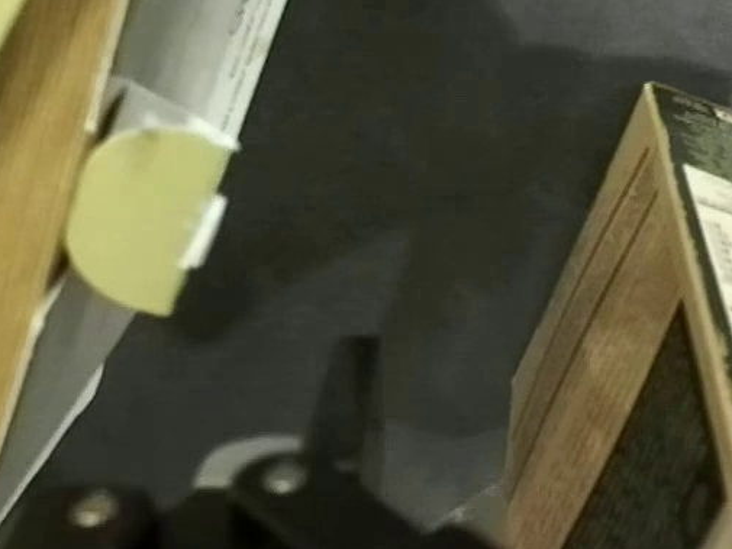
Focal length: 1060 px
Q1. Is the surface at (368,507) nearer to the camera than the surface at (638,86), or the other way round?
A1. the surface at (368,507)

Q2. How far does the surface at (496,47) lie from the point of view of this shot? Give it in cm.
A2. 28.0 centimetres

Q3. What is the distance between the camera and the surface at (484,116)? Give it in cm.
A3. 28.9 centimetres

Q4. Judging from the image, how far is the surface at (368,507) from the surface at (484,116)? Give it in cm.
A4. 19.2 centimetres

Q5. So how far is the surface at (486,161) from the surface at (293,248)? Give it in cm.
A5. 6.4 centimetres

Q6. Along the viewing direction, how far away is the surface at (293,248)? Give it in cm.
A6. 31.7 centimetres

